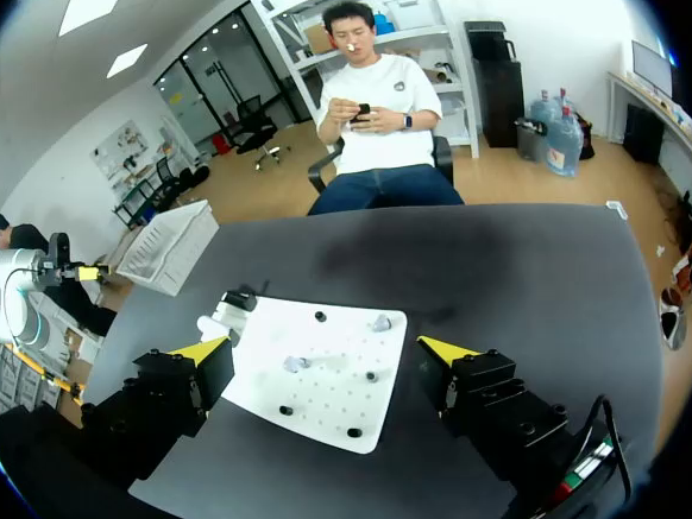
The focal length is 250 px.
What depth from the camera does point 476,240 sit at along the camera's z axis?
302mm

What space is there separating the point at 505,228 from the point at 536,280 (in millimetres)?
91

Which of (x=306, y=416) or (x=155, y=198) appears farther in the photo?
(x=155, y=198)

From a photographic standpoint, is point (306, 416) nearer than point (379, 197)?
Yes

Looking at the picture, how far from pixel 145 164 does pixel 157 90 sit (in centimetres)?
160.9

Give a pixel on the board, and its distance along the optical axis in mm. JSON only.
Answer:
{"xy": [334, 405], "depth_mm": 227}

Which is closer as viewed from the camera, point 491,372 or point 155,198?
point 491,372

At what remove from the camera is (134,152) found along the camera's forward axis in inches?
119.48

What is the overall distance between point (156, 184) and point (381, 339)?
4847 mm

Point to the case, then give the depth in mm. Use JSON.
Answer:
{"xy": [212, 324], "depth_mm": 317}

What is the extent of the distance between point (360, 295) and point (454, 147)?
195.4 cm

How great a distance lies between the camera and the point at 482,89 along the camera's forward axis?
4.467ft

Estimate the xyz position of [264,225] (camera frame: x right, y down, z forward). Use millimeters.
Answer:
(-169, -72, 503)

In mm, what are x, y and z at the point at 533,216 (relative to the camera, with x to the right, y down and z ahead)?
(273, -60, 287)

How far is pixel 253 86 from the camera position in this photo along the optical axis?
10.128 ft

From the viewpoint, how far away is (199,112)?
3486mm

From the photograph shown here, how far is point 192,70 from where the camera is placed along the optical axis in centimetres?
279.1

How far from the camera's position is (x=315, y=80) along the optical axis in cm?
249.8

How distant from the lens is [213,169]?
3806mm
